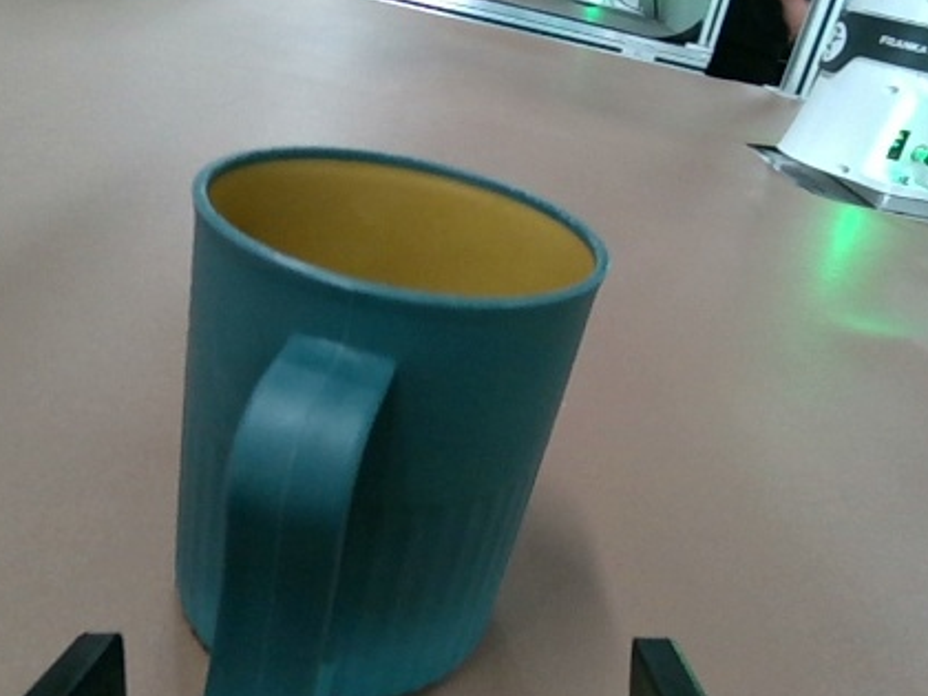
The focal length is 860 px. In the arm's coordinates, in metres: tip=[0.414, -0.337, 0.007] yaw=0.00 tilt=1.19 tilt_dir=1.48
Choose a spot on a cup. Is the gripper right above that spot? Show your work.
Cup: pixel (392, 306)
Going straight down, the gripper lands at: (381, 651)
Error right in the picture ≈ -0.010 m
Error up in the picture ≈ 0.000 m
Picture right, in the arm's axes = (cos(yaw), sin(yaw)) = (cos(0.00), sin(0.00)) = (1.000, 0.000)
Picture up, in the arm's axes = (-sin(yaw), cos(yaw)) = (0.000, 1.000)
Move = error right × picture right + error up × picture up = -0.010 × (1.000, 0.000) + 0.000 × (0.000, 1.000) = (-0.010, 0.000) m
New position = tip + move = (0.414, -0.337) + (-0.010, 0.000) = (0.404, -0.337) m
Length of the move = √((-0.010)² + 0.000²) = 0.010 m
Lined up (within 0.02 m)? 0.010 < 0.02, so yes
